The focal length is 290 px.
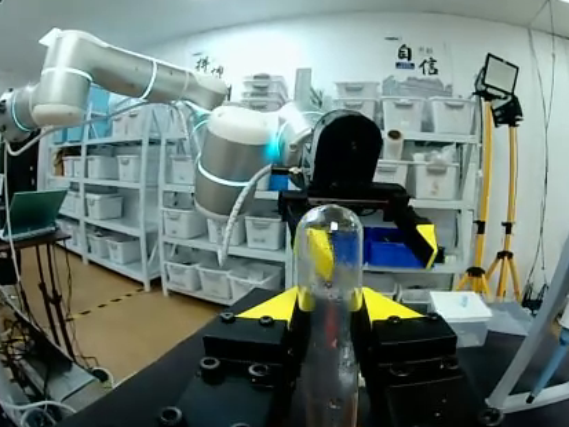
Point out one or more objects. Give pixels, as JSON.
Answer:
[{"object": "upright test tube", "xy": [329, 250]}]

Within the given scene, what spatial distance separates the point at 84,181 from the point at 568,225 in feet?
16.111

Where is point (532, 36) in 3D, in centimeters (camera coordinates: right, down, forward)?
(222.6, -161.4, 154.8)

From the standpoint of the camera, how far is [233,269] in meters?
2.232

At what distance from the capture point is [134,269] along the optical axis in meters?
2.594

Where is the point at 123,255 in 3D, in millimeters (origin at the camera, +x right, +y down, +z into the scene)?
(-1670, 456, 2643)

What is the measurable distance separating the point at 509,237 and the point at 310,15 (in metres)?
2.522

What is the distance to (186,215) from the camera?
218.3 cm

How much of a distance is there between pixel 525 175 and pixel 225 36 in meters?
3.154

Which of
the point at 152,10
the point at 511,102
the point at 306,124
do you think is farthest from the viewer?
the point at 152,10

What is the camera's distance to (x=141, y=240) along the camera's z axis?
2.371m

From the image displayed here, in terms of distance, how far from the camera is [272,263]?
236.2cm

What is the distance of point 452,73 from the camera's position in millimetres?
1894

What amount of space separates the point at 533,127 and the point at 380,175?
1.573 meters

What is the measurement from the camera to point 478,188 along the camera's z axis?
57.62 inches

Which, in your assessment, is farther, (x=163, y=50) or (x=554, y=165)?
(x=163, y=50)

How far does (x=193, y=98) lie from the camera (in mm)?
655

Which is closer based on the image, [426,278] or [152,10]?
[426,278]
